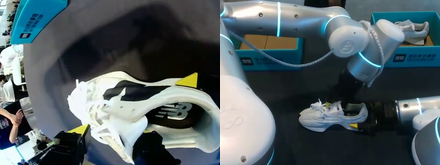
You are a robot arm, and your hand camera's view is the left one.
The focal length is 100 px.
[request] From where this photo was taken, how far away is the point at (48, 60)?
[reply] Its depth is about 311 millimeters.
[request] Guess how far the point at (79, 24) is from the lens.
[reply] Approximately 219 millimeters.
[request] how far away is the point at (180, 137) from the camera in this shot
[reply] I'd say 93 millimeters.
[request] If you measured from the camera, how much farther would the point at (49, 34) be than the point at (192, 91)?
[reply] Estimated 194 millimeters.
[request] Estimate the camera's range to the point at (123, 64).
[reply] About 190 millimeters from the camera.
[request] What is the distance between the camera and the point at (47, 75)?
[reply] Roughly 333 millimeters.
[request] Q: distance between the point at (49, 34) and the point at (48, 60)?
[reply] Just about 102 millimeters.
